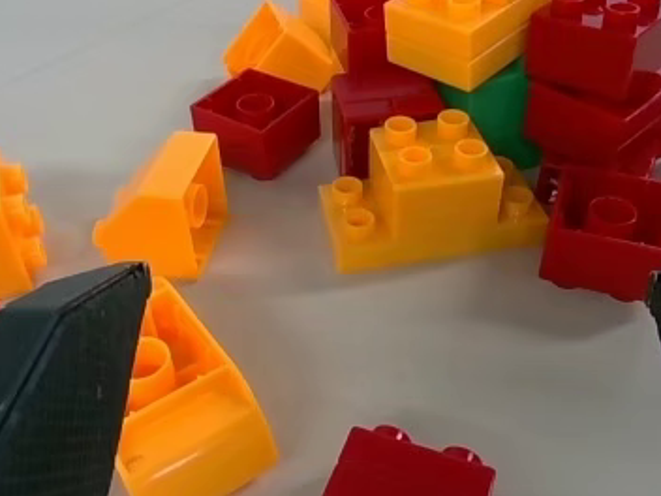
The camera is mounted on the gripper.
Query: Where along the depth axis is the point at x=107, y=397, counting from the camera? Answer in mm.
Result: 85 millimetres
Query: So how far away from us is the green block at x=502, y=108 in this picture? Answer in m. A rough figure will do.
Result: 0.21 metres
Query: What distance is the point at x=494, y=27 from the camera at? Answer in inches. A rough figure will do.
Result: 8 inches
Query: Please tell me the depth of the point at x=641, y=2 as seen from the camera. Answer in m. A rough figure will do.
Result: 0.19 metres
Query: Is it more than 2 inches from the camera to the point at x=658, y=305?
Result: yes
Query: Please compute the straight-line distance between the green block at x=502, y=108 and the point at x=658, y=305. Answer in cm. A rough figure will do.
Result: 12 centimetres
